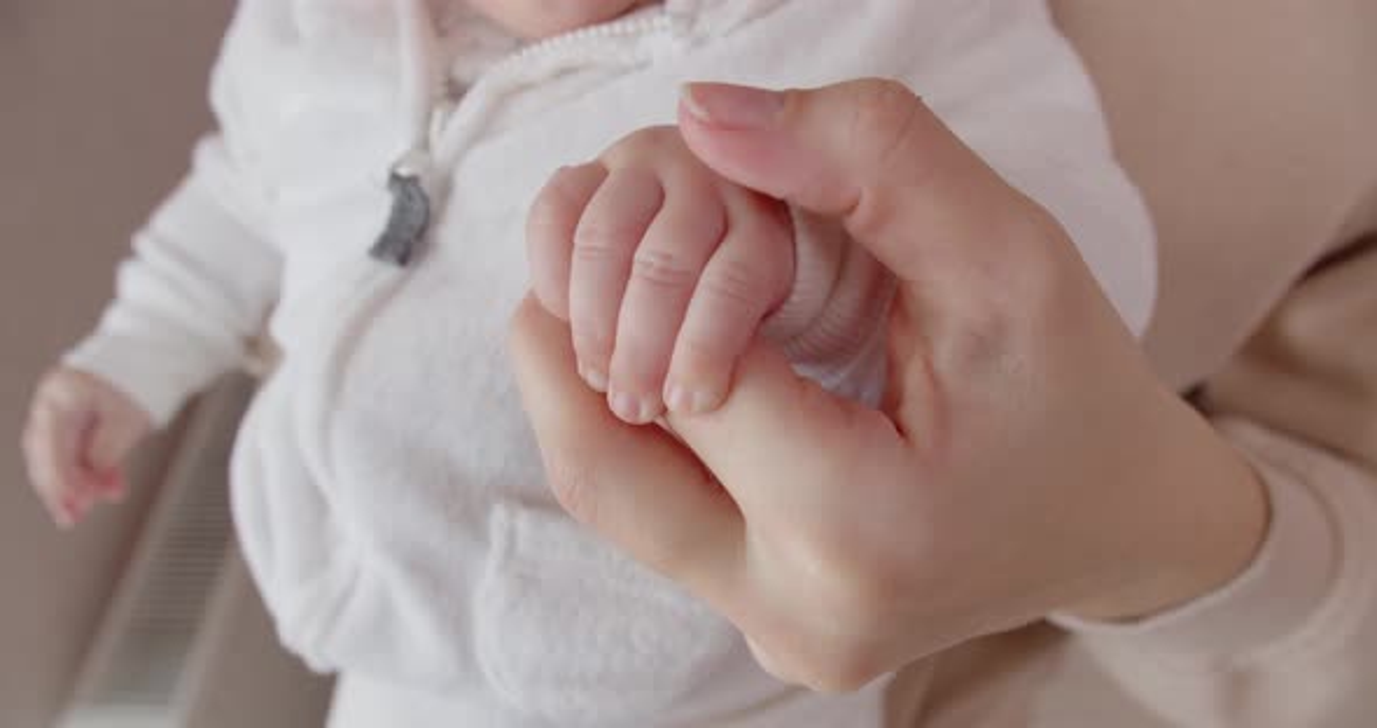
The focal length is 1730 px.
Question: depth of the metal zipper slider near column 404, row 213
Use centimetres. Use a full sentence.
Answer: From the lens, the metal zipper slider near column 404, row 213 is about 31.8cm away.

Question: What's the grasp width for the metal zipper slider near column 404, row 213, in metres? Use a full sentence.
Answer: The width across the metal zipper slider near column 404, row 213 works out to 0.007m.

